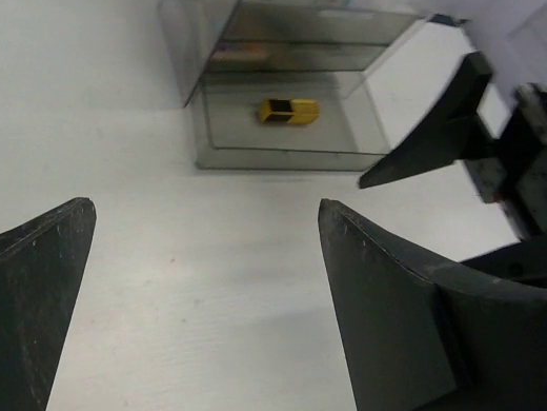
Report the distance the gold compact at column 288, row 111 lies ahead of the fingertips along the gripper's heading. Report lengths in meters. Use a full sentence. The gold compact at column 288, row 111 lies ahead of the gripper tips, along the gripper axis, by 0.283 m.
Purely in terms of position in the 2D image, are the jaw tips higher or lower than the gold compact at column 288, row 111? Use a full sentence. The jaw tips are lower in the 2D image.
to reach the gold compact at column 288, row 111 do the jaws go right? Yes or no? yes
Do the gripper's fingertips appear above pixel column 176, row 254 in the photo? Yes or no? Yes.
